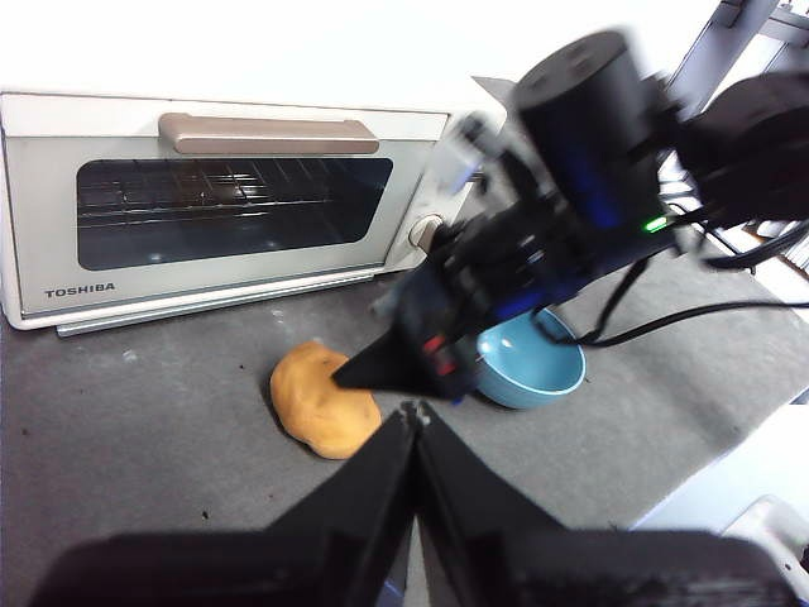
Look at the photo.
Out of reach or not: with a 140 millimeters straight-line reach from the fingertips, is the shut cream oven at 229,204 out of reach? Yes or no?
Yes.
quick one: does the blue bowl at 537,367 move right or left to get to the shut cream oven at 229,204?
left
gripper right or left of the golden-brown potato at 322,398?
right
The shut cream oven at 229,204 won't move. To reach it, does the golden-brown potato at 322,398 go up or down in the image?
up
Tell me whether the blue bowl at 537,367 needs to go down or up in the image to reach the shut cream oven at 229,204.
up
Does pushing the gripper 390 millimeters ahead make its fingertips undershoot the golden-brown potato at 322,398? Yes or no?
No.
